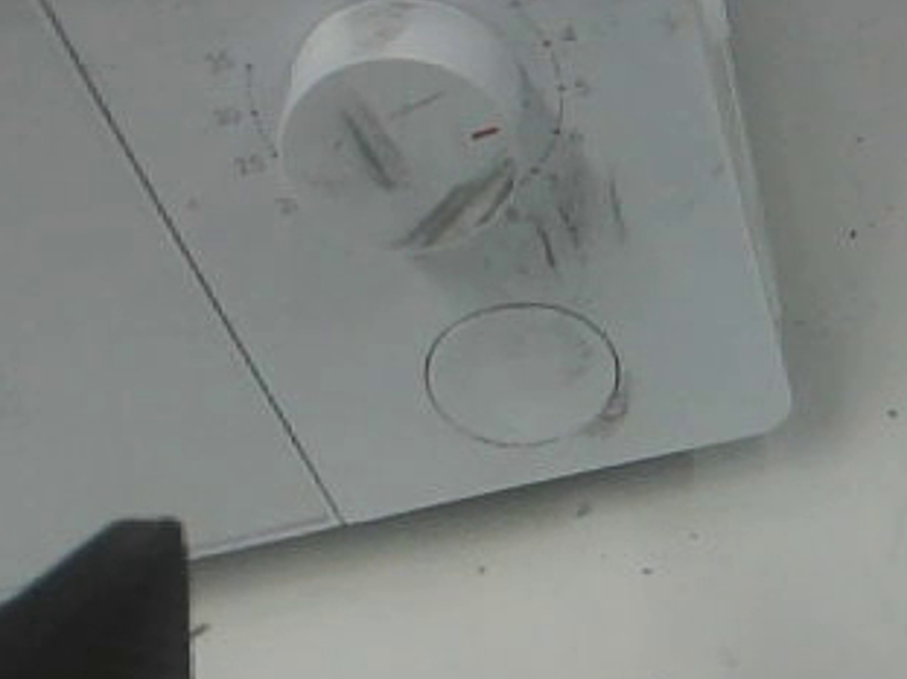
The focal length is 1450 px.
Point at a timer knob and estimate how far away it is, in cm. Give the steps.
Position in the image: (403, 115)
Edge pixels: (388, 245), (416, 2)
Span in the image = √((416 - 388)² + (245 - 2)²) = 245 px
Real span ≈ 3.9 cm
Depth = focal length · real span / span in the image = 1450 · 3.9 / 245 = 23.1 cm
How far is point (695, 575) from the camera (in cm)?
27.7
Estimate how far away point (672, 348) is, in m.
0.265
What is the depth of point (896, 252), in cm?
33.6
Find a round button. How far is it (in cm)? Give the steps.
Position in the image: (526, 371)
Edge pixels: (429, 391), (616, 359)
Span in the image = √((616 - 429)² + (391 - 359)²) = 190 px
Real span ≈ 3.5 cm
Depth = focal length · real span / span in the image = 1450 · 3.5 / 190 = 26.7 cm
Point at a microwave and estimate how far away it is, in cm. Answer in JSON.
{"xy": [202, 100], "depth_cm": 23.0}
